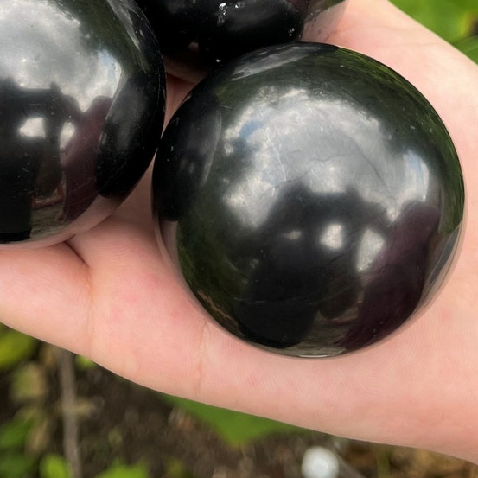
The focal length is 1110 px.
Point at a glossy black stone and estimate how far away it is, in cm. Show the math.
Position in the image: (309, 200)
Edges: (209, 79), (407, 318)
Apparent size = sqrt((407 - 209)^2 + (318 - 79)^2) = 310 px
Physical size ≈ 6.5 cm
Distance from the camera = focal length * physical size / apparent size = 1110 * 6.5 / 310 = 23.3 cm
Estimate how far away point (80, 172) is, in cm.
23.7
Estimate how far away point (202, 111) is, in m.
0.24
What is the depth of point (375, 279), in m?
0.23
